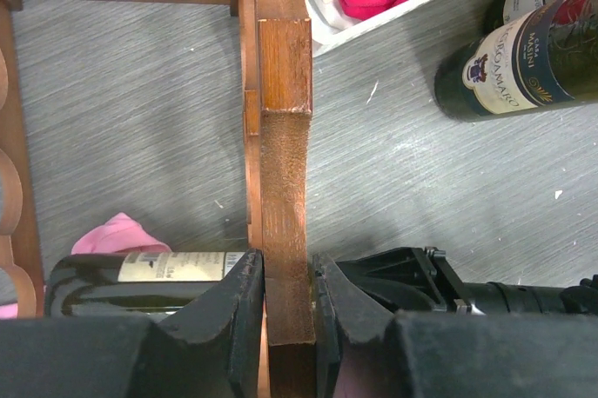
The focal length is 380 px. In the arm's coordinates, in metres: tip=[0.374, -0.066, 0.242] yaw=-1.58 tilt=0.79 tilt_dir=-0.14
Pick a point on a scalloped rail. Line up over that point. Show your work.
Scalloped rail: at (7, 122)
Where the gripper would land: (286, 255)
Offset right in the picture ≈ -0.210 m
Offset up in the picture ≈ 0.075 m
Picture right, in the arm's axes = (cos(yaw), sin(yaw)) = (cos(-1.58), sin(-1.58)) = (-0.009, -1.000)
Picture up, in the arm's axes = (-sin(yaw), cos(yaw)) = (1.000, -0.009)
Move = offset right · picture right + offset up · picture up = -0.210 · (-0.009, -1.000) + 0.075 · (1.000, -0.009) = (0.077, 0.209) m
Target = tip + move = (0.374, -0.066) + (0.077, 0.209) = (0.451, 0.143) m
Distance to move = √(0.077² + 0.209²) = 0.223 m
Lined up before moving (within 0.02 m)? 0.223 ≥ 0.02, so no
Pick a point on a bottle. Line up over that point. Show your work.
Bottle: at (571, 56)
Where the gripper would land: (286, 255)
Offset right in the picture ≈ 0.178 m
Offset up in the picture ≈ 0.103 m
Picture right, in the arm's axes = (cos(yaw), sin(yaw)) = (cos(-1.58), sin(-1.58)) = (-0.009, -1.000)
Picture up, in the arm's axes = (-sin(yaw), cos(yaw)) = (1.000, -0.009)
Move = offset right · picture right + offset up · picture up = 0.178 · (-0.009, -1.000) + 0.103 · (1.000, -0.009) = (0.101, -0.179) m
Target = tip + move = (0.374, -0.066) + (0.101, -0.179) = (0.475, -0.245) m
Distance to move = √(0.101² + (-0.179)²) = 0.206 m
Lined up before moving (within 0.02 m)? 0.206 ≥ 0.02, so no
